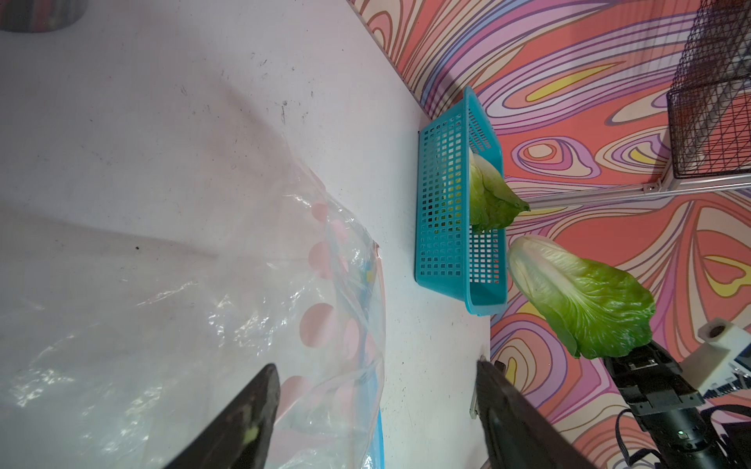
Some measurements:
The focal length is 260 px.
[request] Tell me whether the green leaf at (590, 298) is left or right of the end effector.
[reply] right
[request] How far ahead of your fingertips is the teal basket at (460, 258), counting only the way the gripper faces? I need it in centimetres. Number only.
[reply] 27.0
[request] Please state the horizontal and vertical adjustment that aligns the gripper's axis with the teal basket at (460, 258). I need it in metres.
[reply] right by 0.125; down by 0.124
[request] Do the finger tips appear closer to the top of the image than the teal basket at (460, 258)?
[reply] no
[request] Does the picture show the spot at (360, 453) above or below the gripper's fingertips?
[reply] below
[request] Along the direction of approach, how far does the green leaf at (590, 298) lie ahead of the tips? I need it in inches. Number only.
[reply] 8.3
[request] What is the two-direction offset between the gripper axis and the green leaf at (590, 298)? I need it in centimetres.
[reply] right by 28.6; down by 14.6
